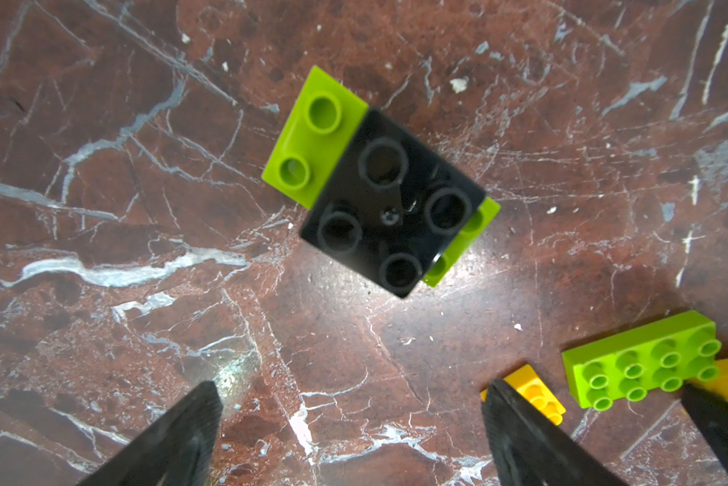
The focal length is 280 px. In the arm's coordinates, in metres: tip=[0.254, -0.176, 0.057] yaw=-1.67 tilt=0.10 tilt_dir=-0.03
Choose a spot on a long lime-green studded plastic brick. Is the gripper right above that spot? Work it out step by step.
Long lime-green studded plastic brick: at (662, 353)
Going straight down, the gripper lands at: (353, 309)
Error right in the picture ≈ 0.149 m
Error up in the picture ≈ -0.015 m
Picture right, in the arm's axes = (cos(yaw), sin(yaw)) = (cos(-1.67), sin(-1.67)) = (-0.099, -0.995)
Picture up, in the arm's axes = (-sin(yaw), cos(yaw)) = (0.995, -0.099)
Move = error right × picture right + error up × picture up = 0.149 × (-0.099, -0.995) + (-0.015) × (0.995, -0.099) = (-0.030, -0.147) m
Goal = tip + move = (0.254, -0.176) + (-0.030, -0.147) = (0.224, -0.323) m
Distance to move = √((-0.030)² + (-0.147)²) = 0.150 m
Lined up (within 0.02 m)? 0.150 ≥ 0.02, so no
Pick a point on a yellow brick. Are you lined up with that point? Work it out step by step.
Yellow brick: at (523, 379)
Going straight down, the gripper lands at: (353, 309)
Error right in the picture ≈ 0.091 m
Error up in the picture ≈ -0.038 m
Picture right, in the arm's axes = (cos(yaw), sin(yaw)) = (cos(-1.67), sin(-1.67)) = (-0.099, -0.995)
Picture up, in the arm's axes = (-sin(yaw), cos(yaw)) = (0.995, -0.099)
Move = error right × picture right + error up × picture up = 0.091 × (-0.099, -0.995) + (-0.038) × (0.995, -0.099) = (-0.047, -0.087) m
Goal = tip + move = (0.254, -0.176) + (-0.047, -0.087) = (0.207, -0.263) m
Distance to move = √((-0.047)² + (-0.087)²) = 0.099 m
Lined up (within 0.02 m)? 0.099 ≥ 0.02, so no
